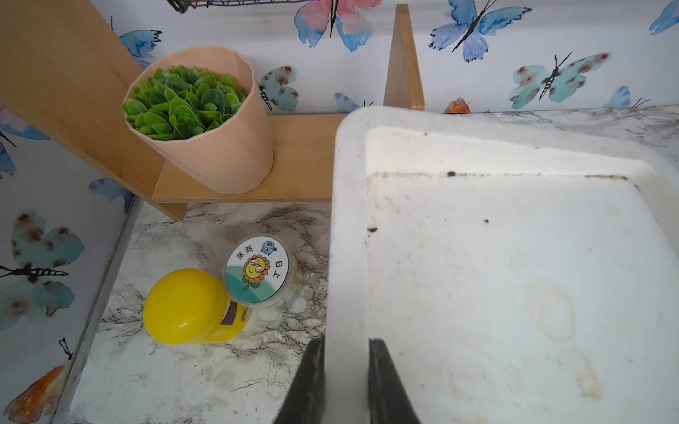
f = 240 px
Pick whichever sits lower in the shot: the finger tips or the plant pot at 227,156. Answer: the finger tips
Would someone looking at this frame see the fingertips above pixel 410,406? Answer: yes
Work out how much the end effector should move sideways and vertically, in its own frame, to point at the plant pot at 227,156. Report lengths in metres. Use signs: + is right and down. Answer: -0.122, -0.025
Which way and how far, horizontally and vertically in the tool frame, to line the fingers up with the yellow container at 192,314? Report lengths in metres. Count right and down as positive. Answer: -0.150, 0.103
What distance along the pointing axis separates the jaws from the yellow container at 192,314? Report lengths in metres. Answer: 0.108
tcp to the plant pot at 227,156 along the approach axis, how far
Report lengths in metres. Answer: 0.190
